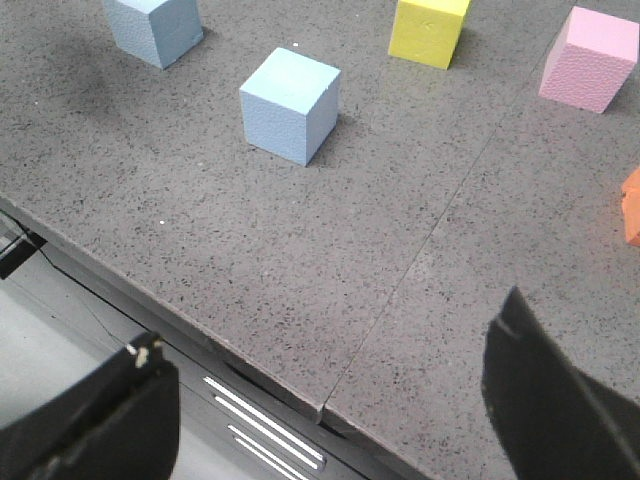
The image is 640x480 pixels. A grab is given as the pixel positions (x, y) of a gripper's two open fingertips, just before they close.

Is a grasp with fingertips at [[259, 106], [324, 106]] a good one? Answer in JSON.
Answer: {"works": false, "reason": "too_narrow"}

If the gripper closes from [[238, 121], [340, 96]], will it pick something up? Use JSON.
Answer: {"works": true}

